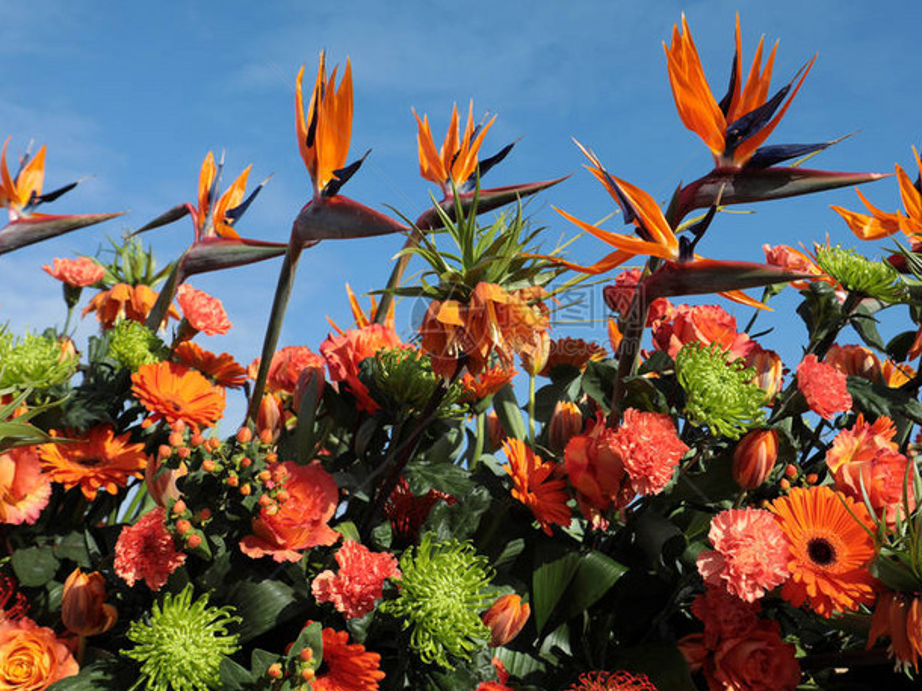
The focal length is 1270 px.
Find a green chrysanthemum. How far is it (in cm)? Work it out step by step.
Position in the image: (443, 601)
Edge pixels: (439, 542), (448, 667)
Apparent span = sqrt((448 - 439)^2 + (667 - 542)^2) = 125 px
Physical span ≈ 10.3 cm
Distance = focal length * physical span / apparent span = 1270 * 10.3 / 125 = 104.6 cm
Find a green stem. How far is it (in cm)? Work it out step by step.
Position in the image: (275, 321)
Edge pixels: (251, 419), (295, 226)
Apparent span = sqrt((295 - 251)^2 + (419 - 226)^2) = 198 px
Physical span ≈ 17.3 cm
Distance = focal length * physical span / apparent span = 1270 * 17.3 / 198 = 111.0 cm
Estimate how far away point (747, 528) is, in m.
1.07
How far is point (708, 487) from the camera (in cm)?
121.1
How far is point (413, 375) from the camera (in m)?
1.13
